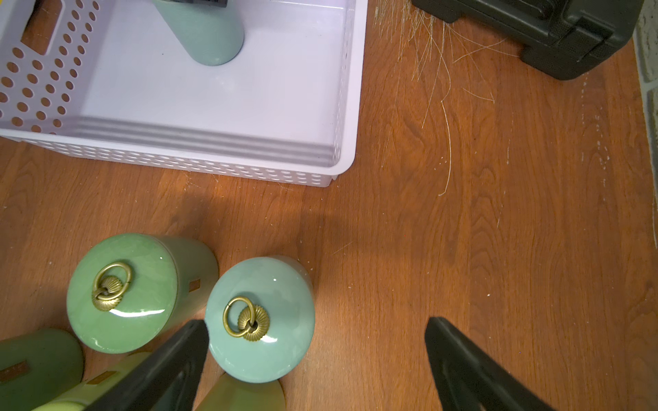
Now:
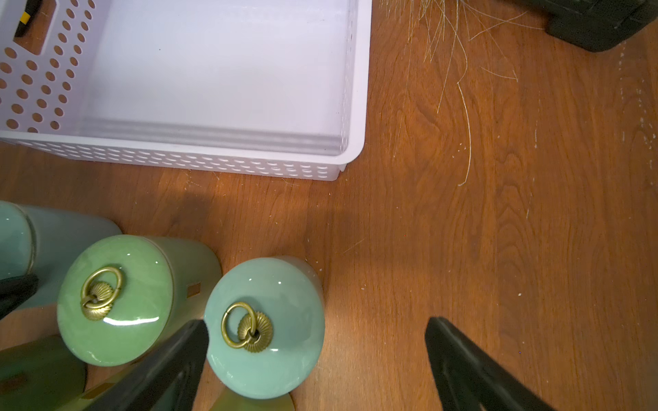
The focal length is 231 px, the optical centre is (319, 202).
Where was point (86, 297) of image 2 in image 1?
[98, 289]
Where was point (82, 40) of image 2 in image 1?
[86, 41]
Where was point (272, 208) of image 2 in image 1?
[267, 210]
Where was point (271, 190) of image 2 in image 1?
[267, 194]
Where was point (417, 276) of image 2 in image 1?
[399, 277]
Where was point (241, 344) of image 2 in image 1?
[241, 333]
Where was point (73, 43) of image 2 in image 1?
[77, 44]
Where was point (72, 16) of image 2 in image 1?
[77, 18]
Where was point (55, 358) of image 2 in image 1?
[55, 348]
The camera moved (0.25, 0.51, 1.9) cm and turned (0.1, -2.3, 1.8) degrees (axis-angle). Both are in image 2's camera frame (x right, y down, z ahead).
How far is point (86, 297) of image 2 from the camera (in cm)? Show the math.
Match in image 1: (98, 289)
Lens distortion: small
Corrected for the turn = (98, 289) rotated by (-0.1, 2.3, -1.8) degrees = (118, 293)
Disparity in x = 118 − 86 = 32 px
Pixels from centre = 118 − 319 = -201 px
Depth = (focal length × move right − pixels from centre × move ahead) ÷ disparity = (231 × 0.25 − (-201) × 1.9) ÷ 32 = (57.75 − (-381.9)) ÷ 32 = 439.65 ÷ 32 = 13.7 cm
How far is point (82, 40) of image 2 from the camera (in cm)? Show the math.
Match in image 1: (86, 41)
Lens distortion: small, but non-square pixels can throw off triangulation
Depth ≈ 26.6 cm
